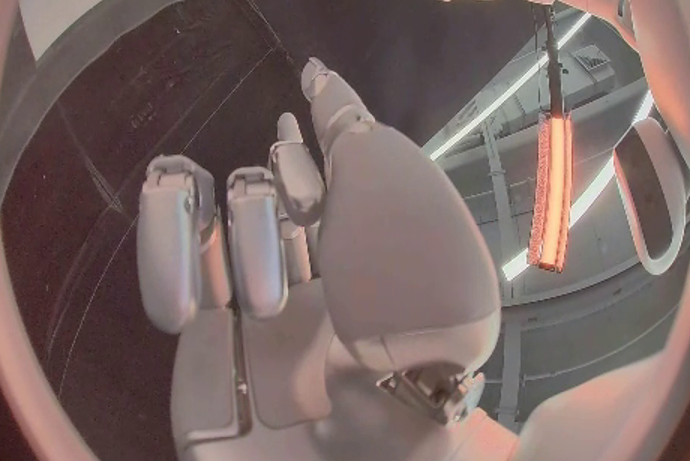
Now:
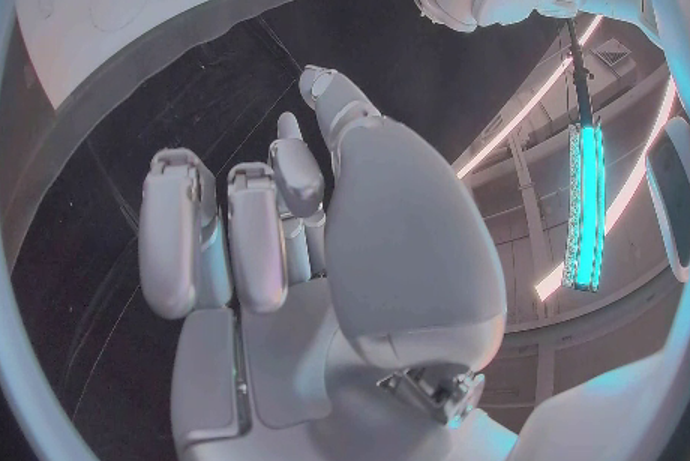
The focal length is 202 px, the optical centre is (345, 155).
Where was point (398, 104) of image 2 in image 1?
[374, 80]
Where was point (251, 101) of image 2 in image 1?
[225, 68]
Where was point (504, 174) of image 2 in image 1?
[476, 160]
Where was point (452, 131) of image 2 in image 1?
[428, 113]
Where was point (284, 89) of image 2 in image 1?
[260, 58]
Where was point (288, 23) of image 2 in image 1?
out of view
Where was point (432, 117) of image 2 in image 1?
[407, 96]
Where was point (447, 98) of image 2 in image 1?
[423, 79]
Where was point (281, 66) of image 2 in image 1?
[257, 34]
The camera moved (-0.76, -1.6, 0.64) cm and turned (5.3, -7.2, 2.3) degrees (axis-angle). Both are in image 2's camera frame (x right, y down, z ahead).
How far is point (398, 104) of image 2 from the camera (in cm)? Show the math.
Match in image 1: (374, 80)
Lens distortion: too large to triangulate
Depth by eye ≈ 106.7 cm
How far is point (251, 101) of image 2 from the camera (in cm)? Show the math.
Match in image 1: (225, 68)
Lens distortion: too large to triangulate
Depth by eye ≈ 78.5 cm
